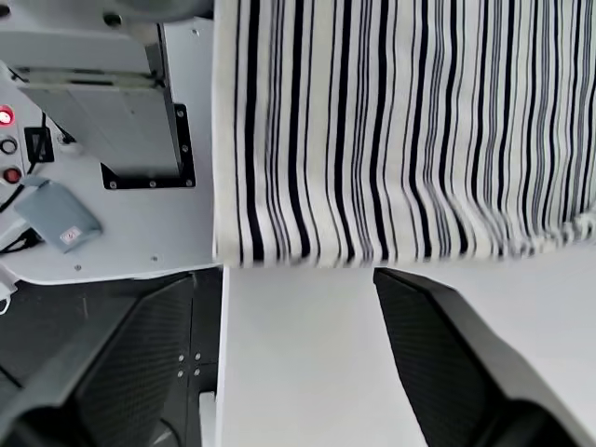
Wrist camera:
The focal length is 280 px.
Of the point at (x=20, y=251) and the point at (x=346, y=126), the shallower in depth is the point at (x=346, y=126).
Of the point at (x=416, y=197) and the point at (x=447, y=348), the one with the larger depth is the point at (x=416, y=197).
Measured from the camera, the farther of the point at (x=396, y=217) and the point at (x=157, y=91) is the point at (x=157, y=91).
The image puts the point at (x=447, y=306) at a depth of 65 mm.
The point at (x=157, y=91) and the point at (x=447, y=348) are 278 mm apart.
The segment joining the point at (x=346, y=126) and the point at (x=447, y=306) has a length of 83 mm.
